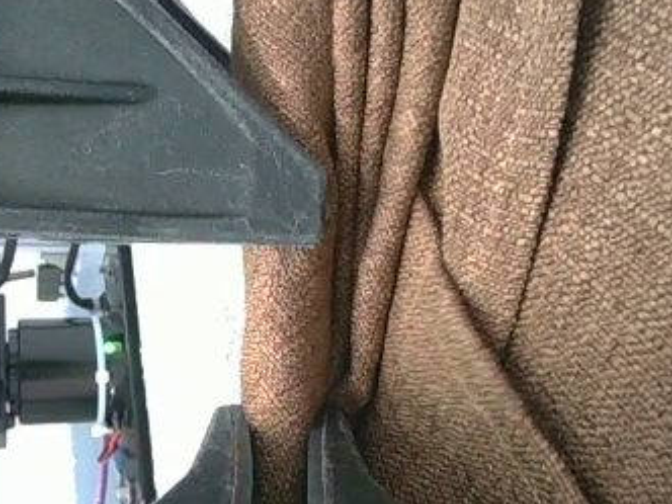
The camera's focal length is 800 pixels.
The forward distance from the fingertips along the approach axis to the cloth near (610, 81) is 7 millimeters.
The left-right offset of the cloth with respect to the end effector is 42 millimeters to the right.
